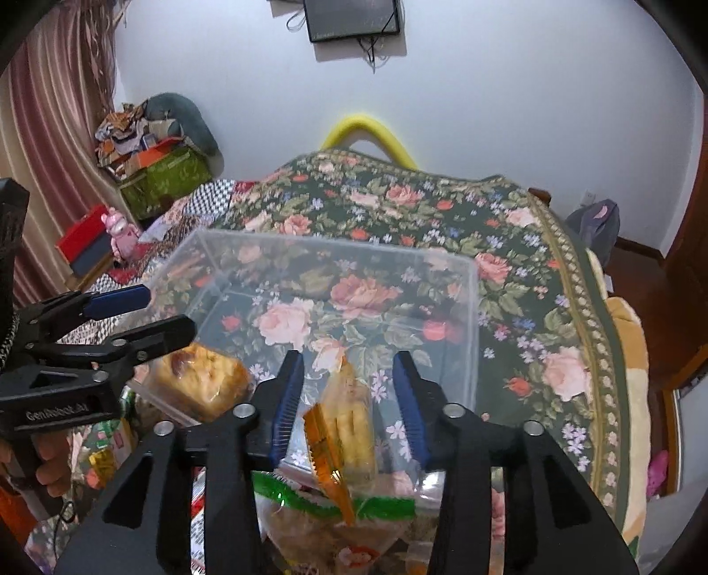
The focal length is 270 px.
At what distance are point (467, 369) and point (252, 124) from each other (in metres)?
1.568

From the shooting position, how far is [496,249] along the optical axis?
1.056 feet

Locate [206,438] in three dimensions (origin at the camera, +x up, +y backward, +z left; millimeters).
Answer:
(-43, -65, 41)

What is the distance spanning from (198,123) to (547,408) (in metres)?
1.771

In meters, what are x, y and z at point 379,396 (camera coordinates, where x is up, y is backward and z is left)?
(-0.076, -0.191, -0.025)

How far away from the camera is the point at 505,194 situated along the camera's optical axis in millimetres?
402

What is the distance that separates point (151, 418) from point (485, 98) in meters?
1.428

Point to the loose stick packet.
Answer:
[349,424]

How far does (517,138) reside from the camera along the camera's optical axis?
93.6cm

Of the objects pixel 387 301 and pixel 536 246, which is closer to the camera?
pixel 387 301

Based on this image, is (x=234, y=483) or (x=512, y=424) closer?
(x=234, y=483)

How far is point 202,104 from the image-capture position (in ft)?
3.764

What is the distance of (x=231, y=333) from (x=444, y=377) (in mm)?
192

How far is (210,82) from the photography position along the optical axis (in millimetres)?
1038

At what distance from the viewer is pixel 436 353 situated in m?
0.212

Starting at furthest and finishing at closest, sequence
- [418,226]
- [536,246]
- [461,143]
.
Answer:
1. [461,143]
2. [418,226]
3. [536,246]

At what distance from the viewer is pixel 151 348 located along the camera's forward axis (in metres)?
0.105

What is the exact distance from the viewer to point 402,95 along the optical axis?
3.196 feet
